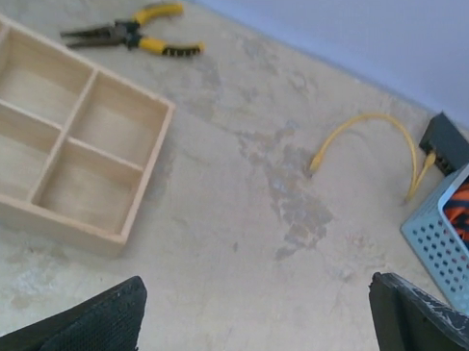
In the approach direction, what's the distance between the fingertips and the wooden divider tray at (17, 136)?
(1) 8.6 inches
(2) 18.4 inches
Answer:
1
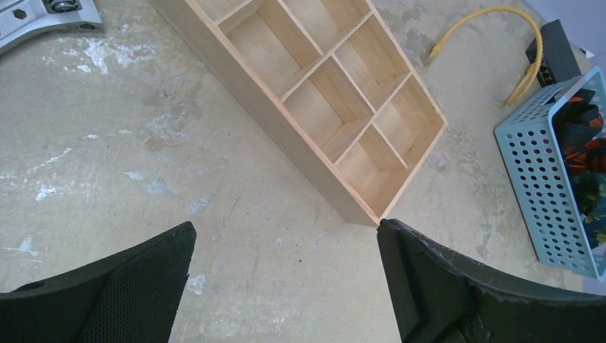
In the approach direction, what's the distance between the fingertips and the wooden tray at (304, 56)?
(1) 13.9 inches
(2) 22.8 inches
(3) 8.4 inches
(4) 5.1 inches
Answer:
3
